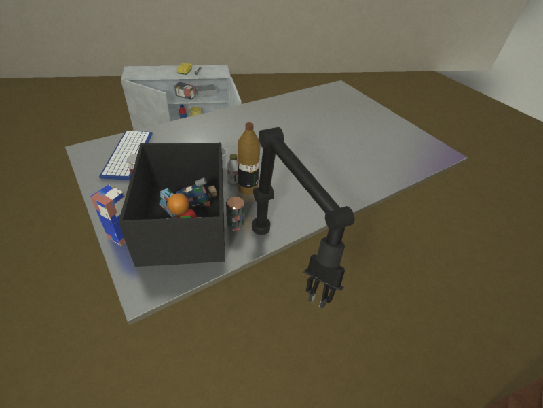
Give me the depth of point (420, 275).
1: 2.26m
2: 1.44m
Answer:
1
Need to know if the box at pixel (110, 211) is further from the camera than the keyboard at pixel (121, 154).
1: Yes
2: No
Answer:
2
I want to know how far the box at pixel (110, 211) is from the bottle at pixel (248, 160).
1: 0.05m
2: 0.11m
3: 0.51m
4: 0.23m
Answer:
3
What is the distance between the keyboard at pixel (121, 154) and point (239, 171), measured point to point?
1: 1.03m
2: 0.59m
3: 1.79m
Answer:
2
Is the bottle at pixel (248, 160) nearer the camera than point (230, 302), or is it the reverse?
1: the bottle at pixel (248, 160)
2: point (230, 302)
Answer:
1
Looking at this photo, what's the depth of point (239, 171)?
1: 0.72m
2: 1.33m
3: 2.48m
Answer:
2
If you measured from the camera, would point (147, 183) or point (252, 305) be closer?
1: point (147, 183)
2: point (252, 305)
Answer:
1
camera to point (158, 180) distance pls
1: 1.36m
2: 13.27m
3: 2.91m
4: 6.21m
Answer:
1
